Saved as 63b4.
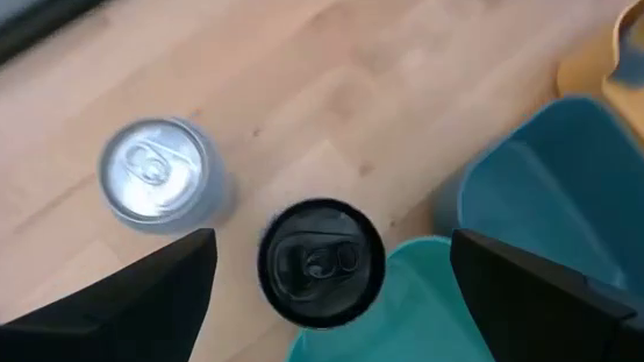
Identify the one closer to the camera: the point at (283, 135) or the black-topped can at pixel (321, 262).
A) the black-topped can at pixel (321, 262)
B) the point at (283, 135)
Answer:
A)
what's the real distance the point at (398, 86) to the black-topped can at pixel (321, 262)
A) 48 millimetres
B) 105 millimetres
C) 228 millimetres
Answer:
C)
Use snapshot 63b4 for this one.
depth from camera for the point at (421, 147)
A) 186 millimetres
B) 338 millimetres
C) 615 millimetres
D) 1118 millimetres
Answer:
B)
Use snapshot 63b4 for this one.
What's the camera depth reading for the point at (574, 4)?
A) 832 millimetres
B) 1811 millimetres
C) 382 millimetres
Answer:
C)
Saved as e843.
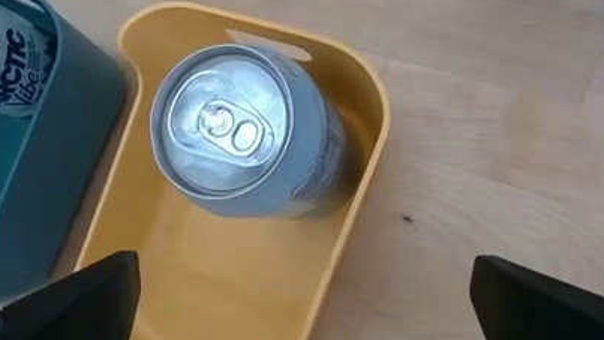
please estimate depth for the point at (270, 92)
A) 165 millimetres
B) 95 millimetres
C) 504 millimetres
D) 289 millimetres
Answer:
A)
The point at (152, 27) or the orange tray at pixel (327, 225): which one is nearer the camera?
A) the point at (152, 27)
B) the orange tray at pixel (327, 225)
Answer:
A)
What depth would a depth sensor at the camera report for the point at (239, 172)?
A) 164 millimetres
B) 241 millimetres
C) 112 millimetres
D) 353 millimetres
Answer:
A)
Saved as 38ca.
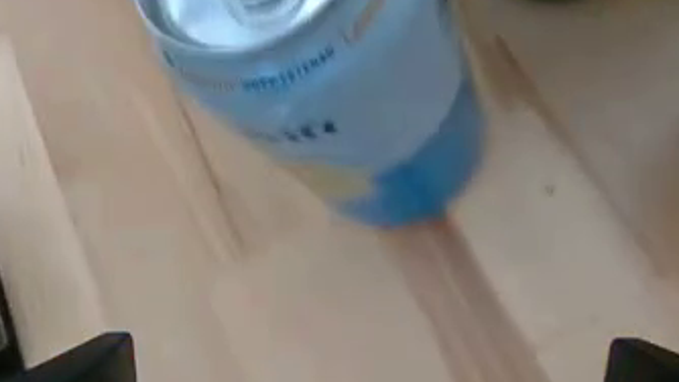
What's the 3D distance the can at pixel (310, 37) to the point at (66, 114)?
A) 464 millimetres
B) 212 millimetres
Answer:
B)
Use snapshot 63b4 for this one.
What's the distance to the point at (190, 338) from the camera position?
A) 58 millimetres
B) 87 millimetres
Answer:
B)
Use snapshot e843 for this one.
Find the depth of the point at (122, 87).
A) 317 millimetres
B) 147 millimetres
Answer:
A)
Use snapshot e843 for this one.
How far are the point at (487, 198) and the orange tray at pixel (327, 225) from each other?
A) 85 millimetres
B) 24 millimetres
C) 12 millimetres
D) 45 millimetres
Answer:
A)
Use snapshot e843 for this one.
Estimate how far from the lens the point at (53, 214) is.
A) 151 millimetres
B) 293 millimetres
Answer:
B)
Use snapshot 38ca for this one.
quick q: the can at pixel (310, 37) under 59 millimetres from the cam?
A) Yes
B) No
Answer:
B)
